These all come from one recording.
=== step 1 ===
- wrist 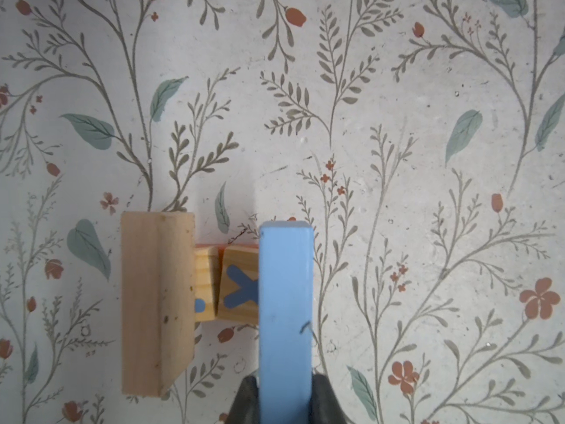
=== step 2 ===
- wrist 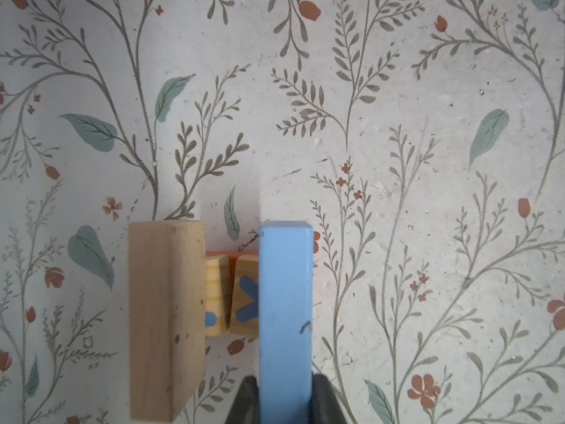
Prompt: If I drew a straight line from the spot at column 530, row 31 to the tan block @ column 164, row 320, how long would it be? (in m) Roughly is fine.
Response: 0.19 metres

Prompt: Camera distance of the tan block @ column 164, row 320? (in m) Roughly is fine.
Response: 0.09 metres

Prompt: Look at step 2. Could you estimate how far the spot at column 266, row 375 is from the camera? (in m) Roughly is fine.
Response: 0.08 metres

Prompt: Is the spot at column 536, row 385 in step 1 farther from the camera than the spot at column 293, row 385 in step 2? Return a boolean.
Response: true

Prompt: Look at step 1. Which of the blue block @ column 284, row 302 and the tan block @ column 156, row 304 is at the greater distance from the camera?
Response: the tan block

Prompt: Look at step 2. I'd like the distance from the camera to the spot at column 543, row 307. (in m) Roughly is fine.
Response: 0.13 metres

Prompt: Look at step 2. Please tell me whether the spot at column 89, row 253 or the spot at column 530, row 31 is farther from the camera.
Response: the spot at column 89, row 253

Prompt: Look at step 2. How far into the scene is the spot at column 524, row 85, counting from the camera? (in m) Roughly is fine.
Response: 0.13 metres

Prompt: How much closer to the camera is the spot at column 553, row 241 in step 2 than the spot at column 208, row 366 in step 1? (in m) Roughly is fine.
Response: 0.03 metres

